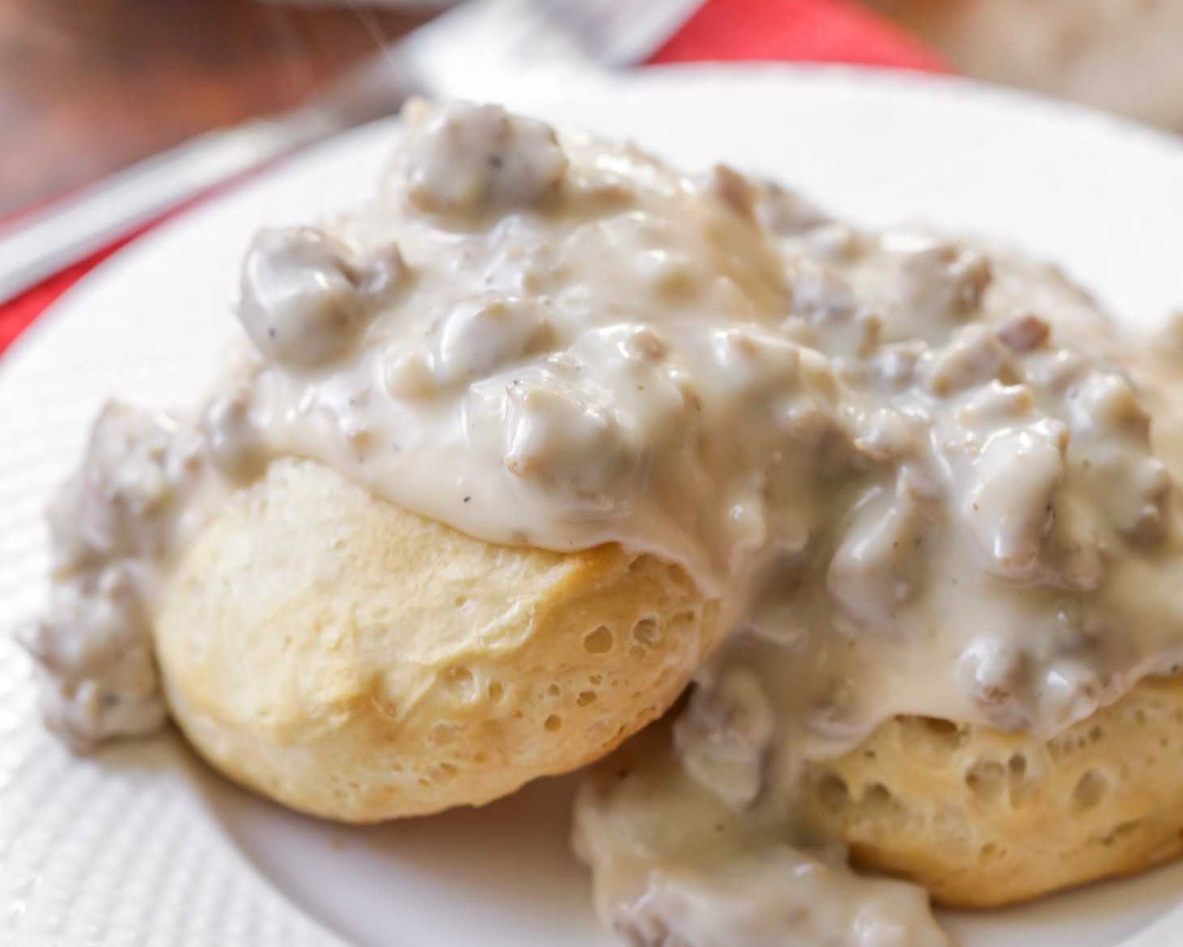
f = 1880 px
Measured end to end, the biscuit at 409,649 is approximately 68 millimetres.
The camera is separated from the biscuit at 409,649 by 233 millimetres.
